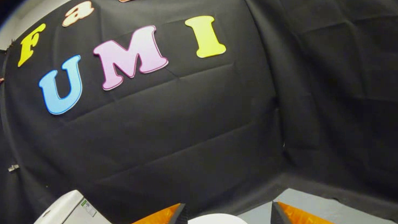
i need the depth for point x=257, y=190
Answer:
Point x=257, y=190 has a depth from the camera of 93.2 cm.
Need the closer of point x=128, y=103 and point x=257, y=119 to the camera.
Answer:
Out of point x=128, y=103 and point x=257, y=119, closest to the camera is point x=128, y=103.
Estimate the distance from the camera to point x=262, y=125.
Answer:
Point x=262, y=125 lies at roughly 95.9 cm from the camera.
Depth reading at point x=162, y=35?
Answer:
Along the camera's viewing axis, point x=162, y=35 is 88.2 cm out.
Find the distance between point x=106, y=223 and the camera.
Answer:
The distance from the camera to point x=106, y=223 comes out to 41.8 cm.
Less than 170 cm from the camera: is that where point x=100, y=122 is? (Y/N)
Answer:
Y.
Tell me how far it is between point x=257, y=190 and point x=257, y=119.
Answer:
The real-world distance between point x=257, y=190 and point x=257, y=119 is approximately 49.9 cm.
